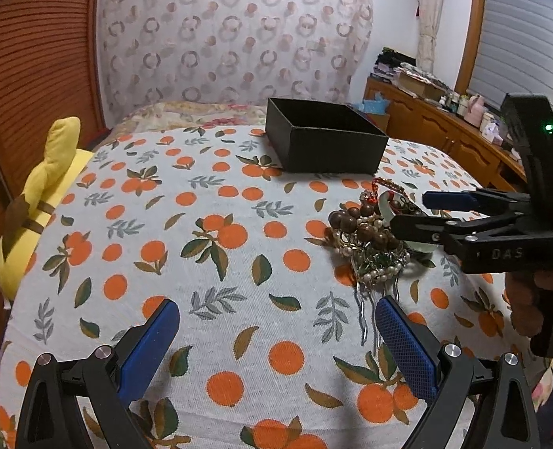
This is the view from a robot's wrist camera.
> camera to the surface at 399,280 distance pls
About 0.179 meters from the camera.
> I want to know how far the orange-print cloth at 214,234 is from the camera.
Estimated at 0.193 meters.
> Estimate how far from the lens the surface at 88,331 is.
It's roughly 0.115 meters from the lens.
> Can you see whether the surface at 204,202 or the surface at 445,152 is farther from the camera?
That would be the surface at 445,152.
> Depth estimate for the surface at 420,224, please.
It's roughly 0.144 meters from the lens.
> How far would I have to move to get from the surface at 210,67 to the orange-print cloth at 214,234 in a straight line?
2.010 meters or so.
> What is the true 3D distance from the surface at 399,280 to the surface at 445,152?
Roughly 1.561 meters.
